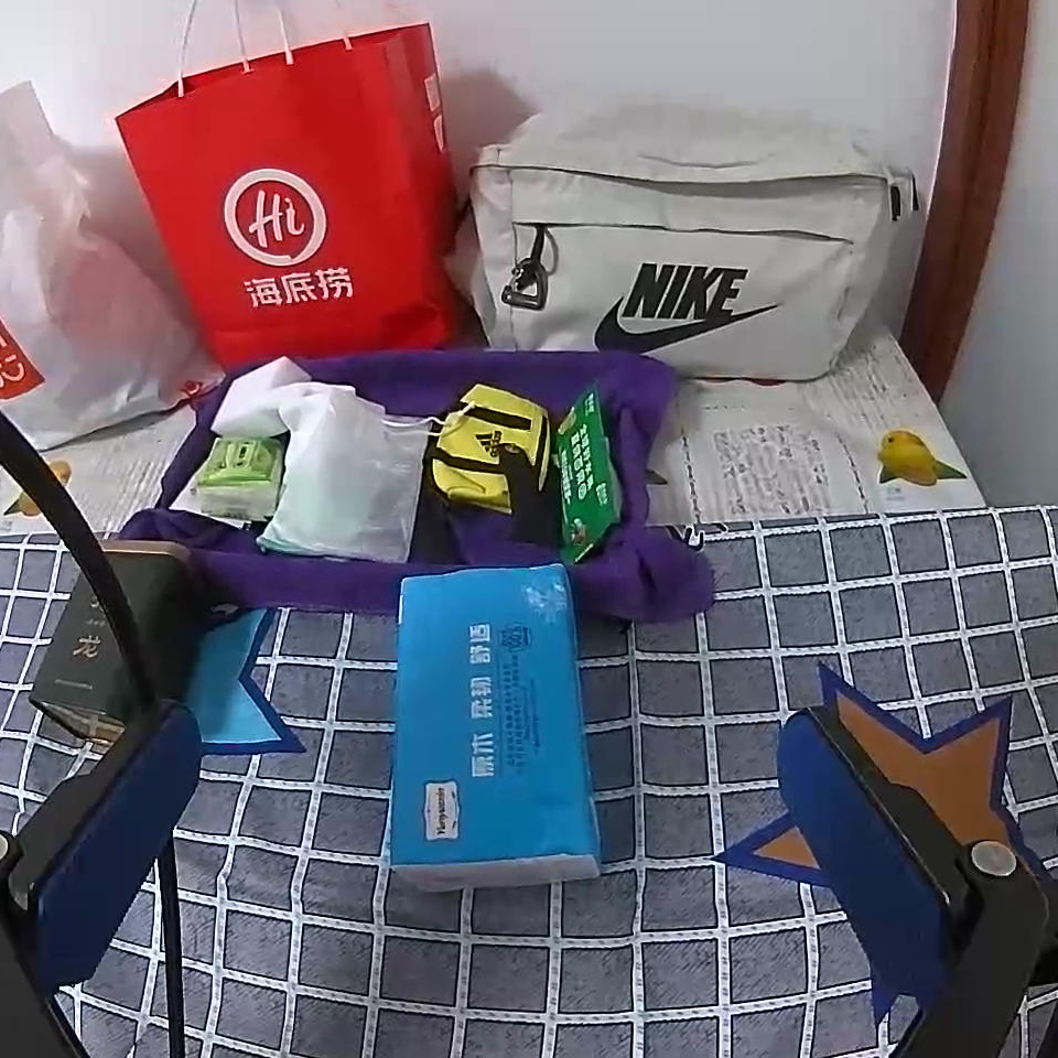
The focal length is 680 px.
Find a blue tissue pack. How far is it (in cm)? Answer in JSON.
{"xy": [490, 723], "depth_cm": 29.4}
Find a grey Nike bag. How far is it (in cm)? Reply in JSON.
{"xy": [688, 260], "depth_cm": 45.5}
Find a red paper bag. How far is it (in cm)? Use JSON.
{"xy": [302, 203], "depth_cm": 45.4}
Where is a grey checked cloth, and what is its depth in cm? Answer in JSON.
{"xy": [698, 1029], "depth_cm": 23.0}
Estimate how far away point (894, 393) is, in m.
0.49
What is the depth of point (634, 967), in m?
0.26
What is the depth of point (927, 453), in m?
0.45
